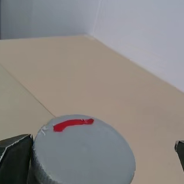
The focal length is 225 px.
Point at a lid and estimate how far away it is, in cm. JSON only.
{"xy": [85, 162], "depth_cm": 8.4}
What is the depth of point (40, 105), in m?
0.422
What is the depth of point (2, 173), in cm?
6.5
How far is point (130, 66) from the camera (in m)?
0.711
